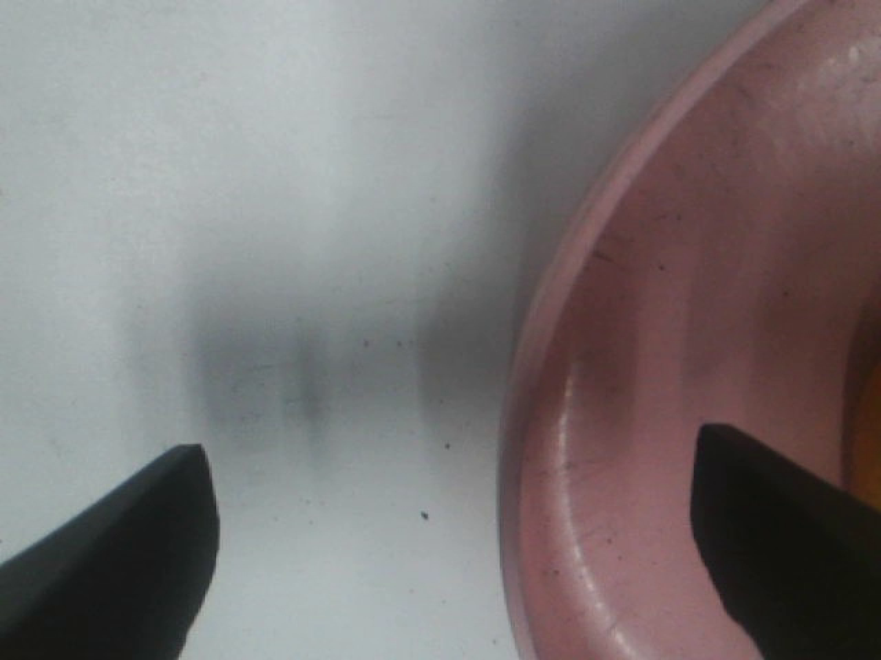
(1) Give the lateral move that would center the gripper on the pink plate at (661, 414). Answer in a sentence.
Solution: The left-right offset of the pink plate at (661, 414) with respect to the end effector is 4.3cm right.
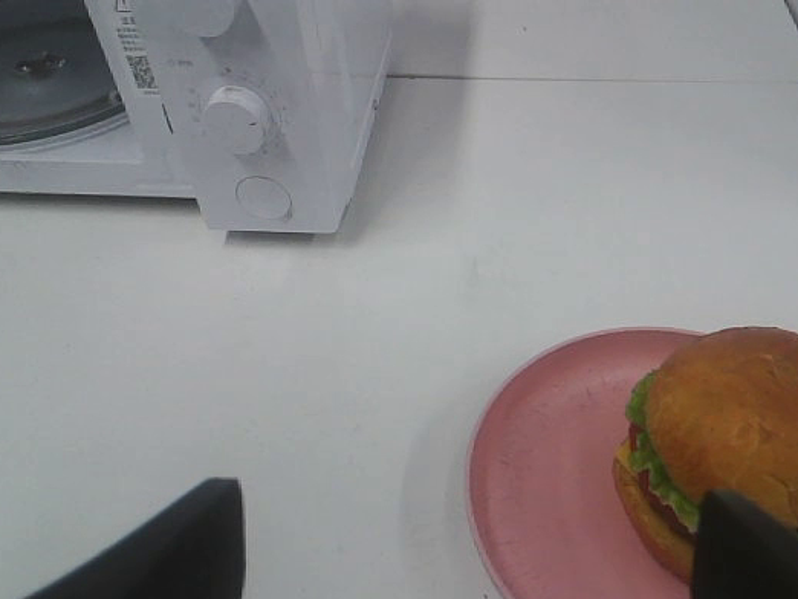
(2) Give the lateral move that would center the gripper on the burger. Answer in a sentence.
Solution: The left-right offset of the burger with respect to the end effector is 10.8cm right.
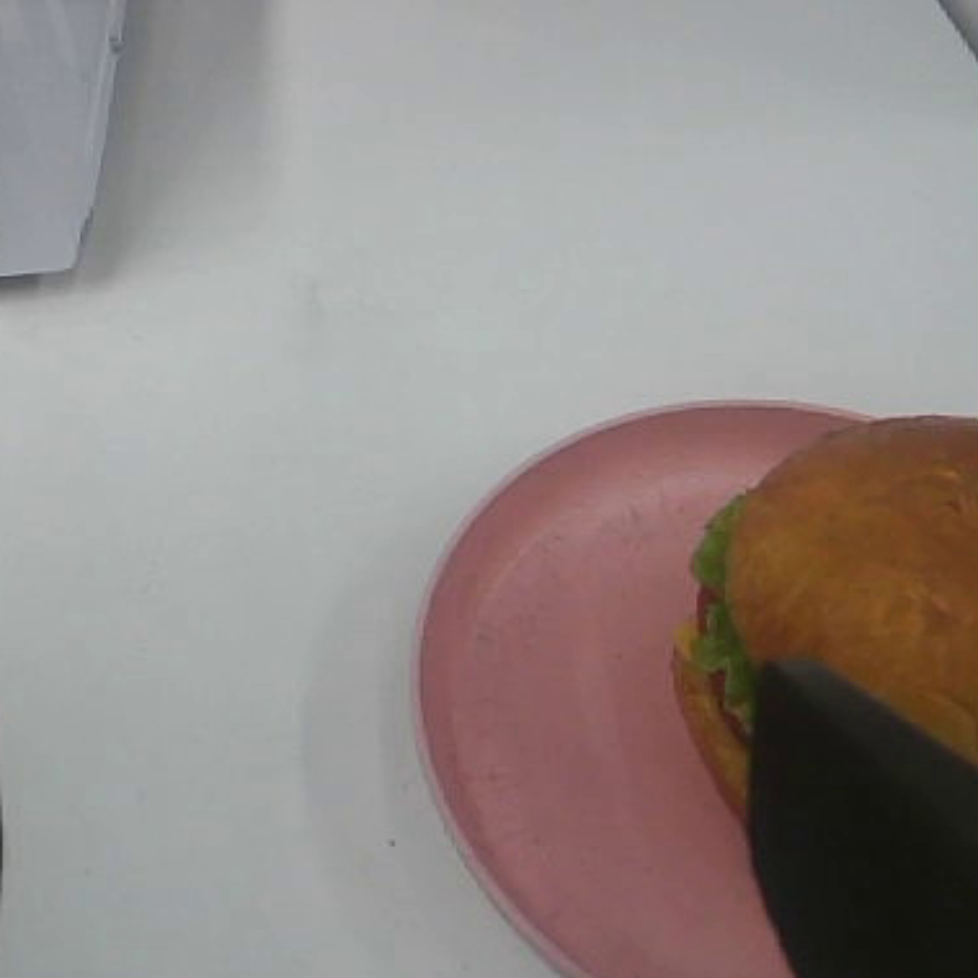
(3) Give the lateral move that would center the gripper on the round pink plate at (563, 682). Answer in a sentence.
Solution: The left-right offset of the round pink plate with respect to the end effector is 6.6cm right.
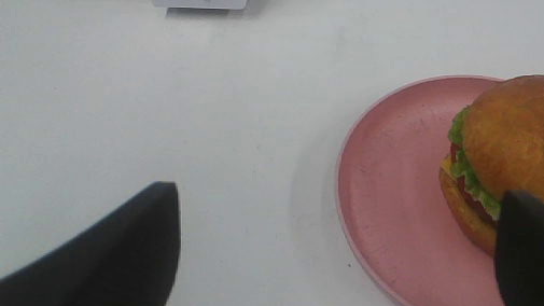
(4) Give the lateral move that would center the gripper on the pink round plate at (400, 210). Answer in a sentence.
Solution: The left-right offset of the pink round plate with respect to the end effector is 3.8cm right.
